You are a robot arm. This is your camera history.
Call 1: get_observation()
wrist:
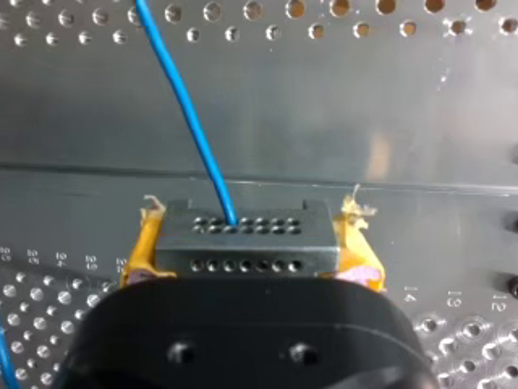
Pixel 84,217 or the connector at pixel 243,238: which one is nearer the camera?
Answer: connector at pixel 243,238
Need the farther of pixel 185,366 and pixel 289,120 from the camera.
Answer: pixel 289,120
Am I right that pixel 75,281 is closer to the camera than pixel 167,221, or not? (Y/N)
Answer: N.
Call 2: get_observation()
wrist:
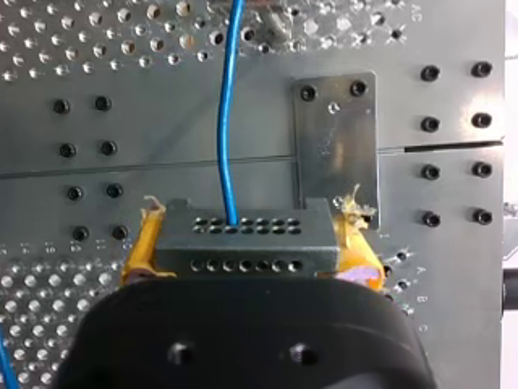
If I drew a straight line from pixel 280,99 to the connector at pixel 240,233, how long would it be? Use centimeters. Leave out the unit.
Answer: 21.6
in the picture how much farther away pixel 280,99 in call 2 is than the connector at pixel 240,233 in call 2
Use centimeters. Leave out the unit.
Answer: 20.3
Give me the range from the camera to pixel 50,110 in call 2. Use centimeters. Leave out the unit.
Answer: 33.8
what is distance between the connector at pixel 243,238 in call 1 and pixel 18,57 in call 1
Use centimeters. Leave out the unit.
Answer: 21.7
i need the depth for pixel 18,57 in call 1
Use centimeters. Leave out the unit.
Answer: 26.3
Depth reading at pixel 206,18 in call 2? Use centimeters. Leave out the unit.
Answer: 31.4
